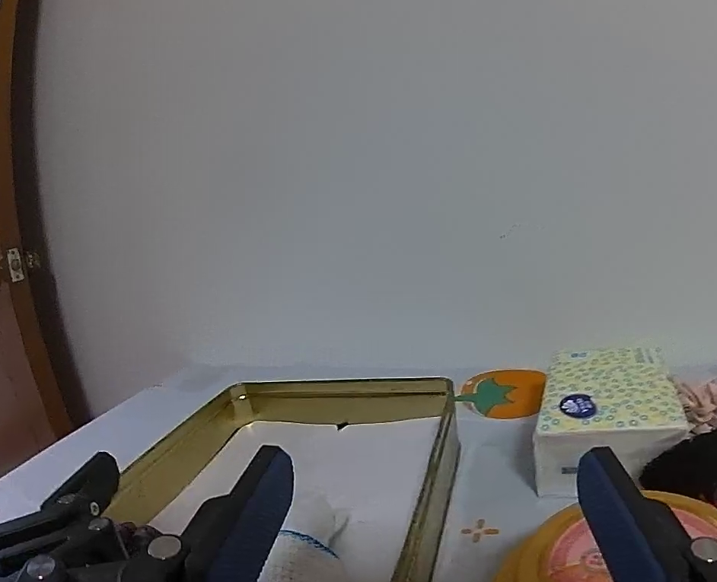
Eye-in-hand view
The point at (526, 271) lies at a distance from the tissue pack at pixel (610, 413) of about 0.20m.
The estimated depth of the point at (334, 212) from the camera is 0.48m.
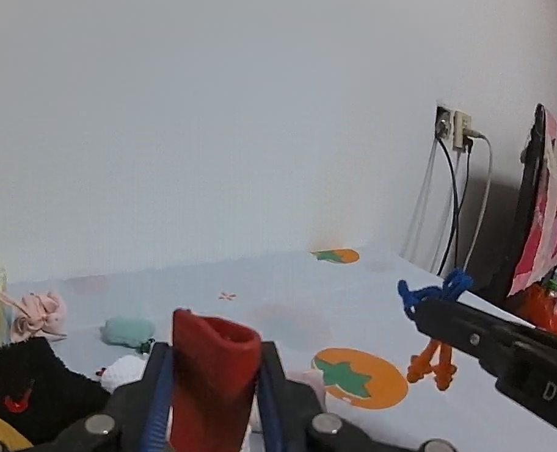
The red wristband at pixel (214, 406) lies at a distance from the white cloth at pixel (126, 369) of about 0.13m.
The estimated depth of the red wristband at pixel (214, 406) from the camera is 0.10m.
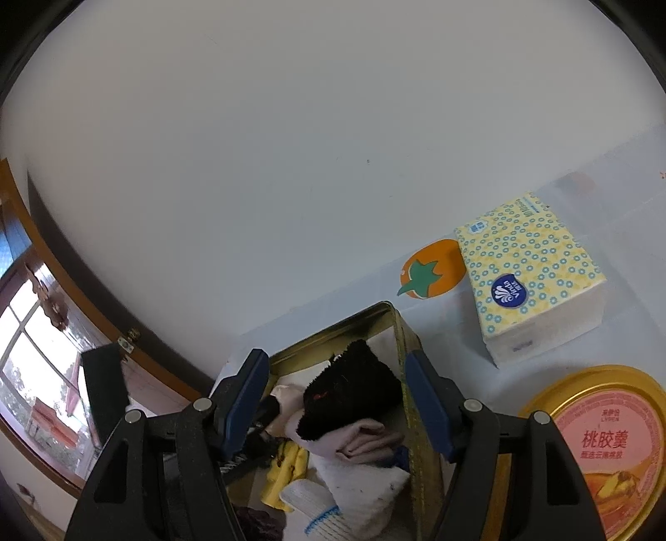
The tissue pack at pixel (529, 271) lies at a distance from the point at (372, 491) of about 0.19m.
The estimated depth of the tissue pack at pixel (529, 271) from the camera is 0.15m.
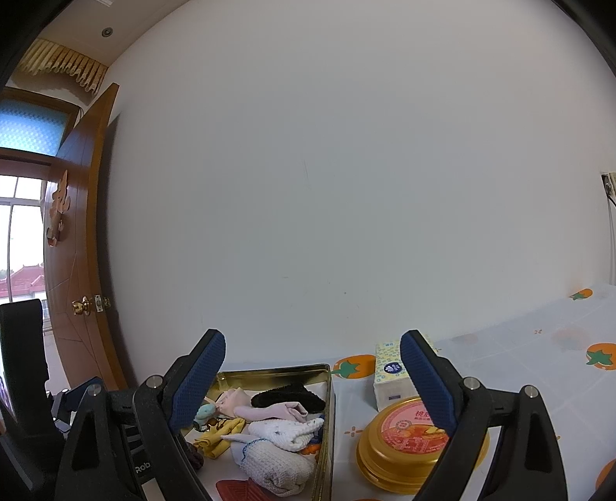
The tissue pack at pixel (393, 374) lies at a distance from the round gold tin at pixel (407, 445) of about 0.13m.
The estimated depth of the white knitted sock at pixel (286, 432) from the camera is 0.17m.
